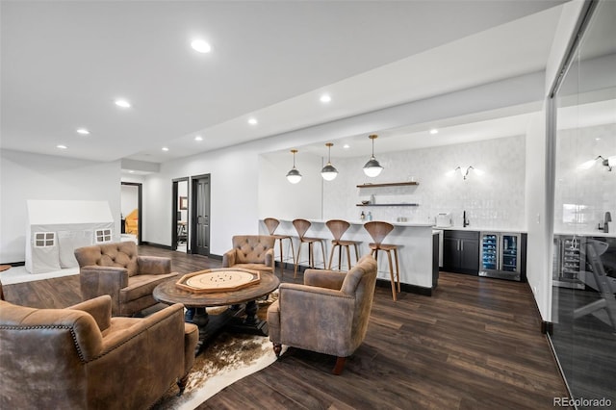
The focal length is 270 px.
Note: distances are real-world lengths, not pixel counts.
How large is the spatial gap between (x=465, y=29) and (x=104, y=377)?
2.92m

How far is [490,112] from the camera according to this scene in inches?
127

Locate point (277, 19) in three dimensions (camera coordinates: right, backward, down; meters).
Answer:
(-0.20, -1.73, -1.20)

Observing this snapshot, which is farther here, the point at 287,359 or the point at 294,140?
the point at 294,140

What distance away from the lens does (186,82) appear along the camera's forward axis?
2609mm

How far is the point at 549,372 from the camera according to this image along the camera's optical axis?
84.4 inches

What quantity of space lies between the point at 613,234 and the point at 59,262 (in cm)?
808

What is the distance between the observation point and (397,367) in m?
2.23

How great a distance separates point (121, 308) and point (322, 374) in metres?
2.26

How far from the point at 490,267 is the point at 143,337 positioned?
18.8ft

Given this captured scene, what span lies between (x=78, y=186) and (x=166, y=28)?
275 inches

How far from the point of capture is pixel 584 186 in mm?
1811

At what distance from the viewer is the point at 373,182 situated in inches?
281

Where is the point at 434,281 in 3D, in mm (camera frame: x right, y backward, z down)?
(1967, -4148, 1189)

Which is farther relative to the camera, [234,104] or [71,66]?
[234,104]

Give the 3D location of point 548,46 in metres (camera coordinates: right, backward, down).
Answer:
(2.22, -2.47, -1.46)

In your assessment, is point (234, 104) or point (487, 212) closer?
point (234, 104)

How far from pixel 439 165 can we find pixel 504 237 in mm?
2033

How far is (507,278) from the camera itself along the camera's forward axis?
4910 millimetres

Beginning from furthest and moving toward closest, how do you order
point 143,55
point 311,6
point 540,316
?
point 540,316 > point 143,55 > point 311,6

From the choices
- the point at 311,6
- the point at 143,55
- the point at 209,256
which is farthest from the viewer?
the point at 209,256

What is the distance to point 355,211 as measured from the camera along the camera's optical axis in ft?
24.5

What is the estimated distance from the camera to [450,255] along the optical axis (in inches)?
217
